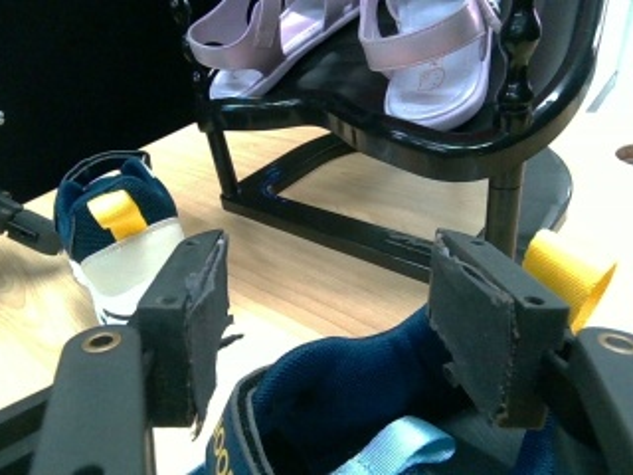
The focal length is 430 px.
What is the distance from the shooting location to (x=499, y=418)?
0.262 feet

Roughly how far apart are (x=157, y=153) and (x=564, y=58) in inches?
19.10

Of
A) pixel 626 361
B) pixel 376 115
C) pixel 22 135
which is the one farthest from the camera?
pixel 22 135

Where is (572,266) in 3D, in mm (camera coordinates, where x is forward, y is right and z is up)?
(118, 68, -8)

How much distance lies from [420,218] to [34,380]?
0.970ft

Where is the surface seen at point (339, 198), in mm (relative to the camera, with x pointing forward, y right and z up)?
(392, 20, 35)

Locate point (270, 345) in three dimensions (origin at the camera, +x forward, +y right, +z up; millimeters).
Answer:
(262, -29, -66)

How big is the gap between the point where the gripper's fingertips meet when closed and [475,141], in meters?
0.134

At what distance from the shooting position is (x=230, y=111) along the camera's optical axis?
31.1 centimetres

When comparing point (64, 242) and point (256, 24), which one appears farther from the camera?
point (256, 24)

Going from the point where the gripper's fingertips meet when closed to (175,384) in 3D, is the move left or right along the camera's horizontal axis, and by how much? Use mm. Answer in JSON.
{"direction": "left", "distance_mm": 26}

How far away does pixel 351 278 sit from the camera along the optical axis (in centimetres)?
30.1

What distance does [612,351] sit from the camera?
6.6 cm

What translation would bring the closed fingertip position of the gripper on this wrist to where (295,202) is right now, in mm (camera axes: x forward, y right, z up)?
(262, -21, 37)

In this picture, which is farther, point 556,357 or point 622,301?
point 622,301

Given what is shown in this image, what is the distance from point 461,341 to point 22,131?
121.6cm

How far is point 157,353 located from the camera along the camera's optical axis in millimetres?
69

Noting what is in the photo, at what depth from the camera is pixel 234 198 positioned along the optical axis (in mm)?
397

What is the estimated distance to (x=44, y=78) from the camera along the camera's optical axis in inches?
39.58

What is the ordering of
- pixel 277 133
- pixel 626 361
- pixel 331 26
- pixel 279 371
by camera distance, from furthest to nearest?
pixel 277 133
pixel 331 26
pixel 279 371
pixel 626 361

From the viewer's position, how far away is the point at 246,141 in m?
0.545

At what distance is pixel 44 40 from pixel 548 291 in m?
1.234

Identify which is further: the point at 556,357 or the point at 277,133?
the point at 277,133

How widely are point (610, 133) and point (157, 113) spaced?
1176 millimetres

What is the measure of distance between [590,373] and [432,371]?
92 millimetres

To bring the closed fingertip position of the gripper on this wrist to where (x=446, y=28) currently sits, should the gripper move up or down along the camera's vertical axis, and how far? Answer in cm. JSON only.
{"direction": "up", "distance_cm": 9.9}

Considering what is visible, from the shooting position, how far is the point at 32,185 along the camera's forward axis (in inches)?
41.52
